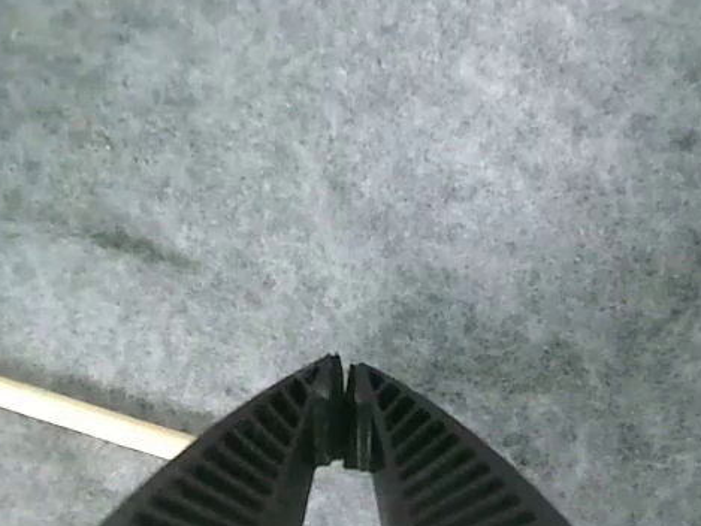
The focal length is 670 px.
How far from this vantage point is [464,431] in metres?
0.10

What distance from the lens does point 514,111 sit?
0.14 meters

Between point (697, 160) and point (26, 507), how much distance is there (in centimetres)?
15.7

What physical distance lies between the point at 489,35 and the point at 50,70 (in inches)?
3.60

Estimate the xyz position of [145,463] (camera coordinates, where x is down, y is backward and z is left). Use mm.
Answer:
(42, -143, 42)

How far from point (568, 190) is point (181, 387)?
91mm

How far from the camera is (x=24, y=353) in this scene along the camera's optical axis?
0.14 metres

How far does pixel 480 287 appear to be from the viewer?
14.1 centimetres

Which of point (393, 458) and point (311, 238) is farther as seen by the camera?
point (311, 238)

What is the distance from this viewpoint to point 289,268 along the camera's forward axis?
0.14m

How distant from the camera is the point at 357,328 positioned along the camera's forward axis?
0.465 ft

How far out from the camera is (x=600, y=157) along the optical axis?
0.14 meters

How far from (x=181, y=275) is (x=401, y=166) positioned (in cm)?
5.1

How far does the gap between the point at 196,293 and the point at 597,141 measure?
90 mm

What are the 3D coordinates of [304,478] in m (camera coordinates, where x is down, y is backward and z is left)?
(0.034, -0.106, 0.007)

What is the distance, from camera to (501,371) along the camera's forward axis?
140mm

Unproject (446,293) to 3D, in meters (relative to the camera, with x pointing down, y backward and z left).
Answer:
(0.006, -0.141, -0.020)

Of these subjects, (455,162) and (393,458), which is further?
(455,162)

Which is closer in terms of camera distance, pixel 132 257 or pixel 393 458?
pixel 393 458

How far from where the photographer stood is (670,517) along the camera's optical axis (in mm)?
137

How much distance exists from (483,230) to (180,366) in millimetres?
70
